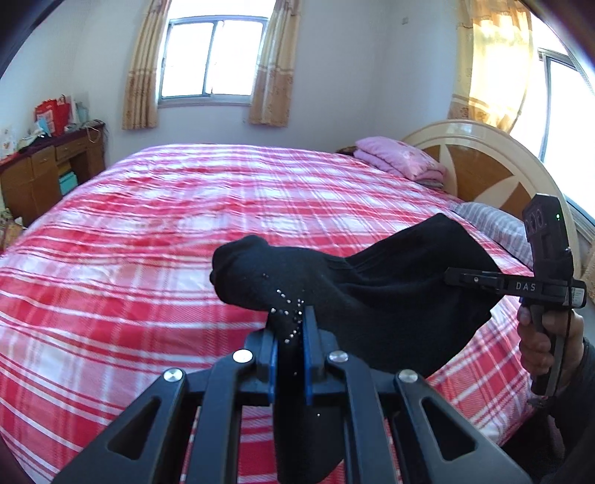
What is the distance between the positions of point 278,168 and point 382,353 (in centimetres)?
81.9

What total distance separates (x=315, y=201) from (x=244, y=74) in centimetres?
198.4

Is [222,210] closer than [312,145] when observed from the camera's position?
Yes

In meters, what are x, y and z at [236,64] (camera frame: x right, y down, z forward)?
(-0.518, -1.820, 1.584)

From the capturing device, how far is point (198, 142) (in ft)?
6.183

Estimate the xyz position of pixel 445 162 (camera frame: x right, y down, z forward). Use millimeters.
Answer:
(1042, -614, 1181)

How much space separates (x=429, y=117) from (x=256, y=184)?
1.587 metres

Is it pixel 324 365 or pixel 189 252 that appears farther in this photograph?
pixel 189 252

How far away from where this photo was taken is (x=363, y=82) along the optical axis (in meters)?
1.797

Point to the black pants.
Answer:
(327, 283)

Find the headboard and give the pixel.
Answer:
(480, 156)

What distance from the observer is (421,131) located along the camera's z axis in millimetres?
1344

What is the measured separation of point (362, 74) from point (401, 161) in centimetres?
150.2

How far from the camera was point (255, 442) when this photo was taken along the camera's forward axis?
14.1 cm

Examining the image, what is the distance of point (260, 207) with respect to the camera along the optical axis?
1.664 feet

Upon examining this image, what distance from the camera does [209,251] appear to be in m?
0.343

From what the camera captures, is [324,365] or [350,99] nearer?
[324,365]

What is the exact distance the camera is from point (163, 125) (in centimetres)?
169.0

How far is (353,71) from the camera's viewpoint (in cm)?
172.0

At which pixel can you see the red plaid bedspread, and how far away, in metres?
(167,231), 0.372 metres
